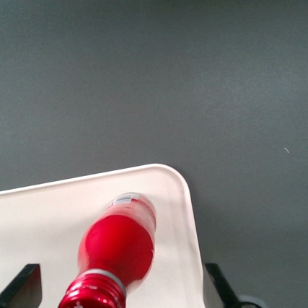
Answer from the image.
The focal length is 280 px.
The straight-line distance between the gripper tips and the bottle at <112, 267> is 1.1 centimeters.
